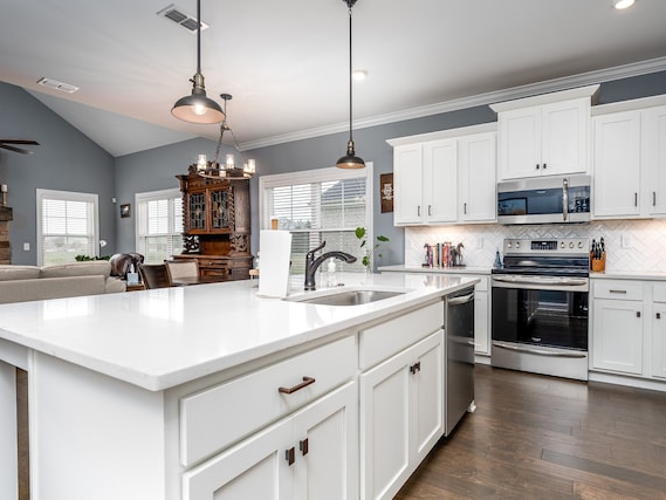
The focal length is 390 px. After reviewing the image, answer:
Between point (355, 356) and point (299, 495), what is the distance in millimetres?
461

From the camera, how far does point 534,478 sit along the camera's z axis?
1.96 meters

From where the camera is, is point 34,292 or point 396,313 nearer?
point 396,313

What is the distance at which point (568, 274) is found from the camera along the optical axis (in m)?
3.31

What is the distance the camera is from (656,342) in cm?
301

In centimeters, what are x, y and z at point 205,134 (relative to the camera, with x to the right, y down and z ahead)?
(-187, -171, 588)

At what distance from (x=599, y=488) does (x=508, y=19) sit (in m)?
2.93

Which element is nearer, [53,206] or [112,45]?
[112,45]

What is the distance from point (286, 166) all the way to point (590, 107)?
3804 millimetres

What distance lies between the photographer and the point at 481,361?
12.6 feet

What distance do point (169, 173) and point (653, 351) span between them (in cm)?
754

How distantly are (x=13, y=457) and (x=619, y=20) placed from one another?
422 cm

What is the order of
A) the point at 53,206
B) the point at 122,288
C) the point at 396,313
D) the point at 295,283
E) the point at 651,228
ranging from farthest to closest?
the point at 53,206
the point at 122,288
the point at 651,228
the point at 295,283
the point at 396,313

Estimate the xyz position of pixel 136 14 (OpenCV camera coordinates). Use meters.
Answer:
(-1.36, -1.63, 2.79)

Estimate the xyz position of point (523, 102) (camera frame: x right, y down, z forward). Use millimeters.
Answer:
(1741, -1345, 3546)

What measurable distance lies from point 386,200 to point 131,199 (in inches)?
235

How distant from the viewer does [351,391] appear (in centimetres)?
138

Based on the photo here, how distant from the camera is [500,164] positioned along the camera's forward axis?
3723 mm

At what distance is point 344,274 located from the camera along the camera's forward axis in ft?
9.75

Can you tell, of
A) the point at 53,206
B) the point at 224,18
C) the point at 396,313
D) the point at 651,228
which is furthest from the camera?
the point at 53,206

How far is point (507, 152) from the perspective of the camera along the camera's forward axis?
3.68 metres

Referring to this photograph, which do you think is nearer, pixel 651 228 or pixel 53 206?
pixel 651 228

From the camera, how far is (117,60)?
137 inches
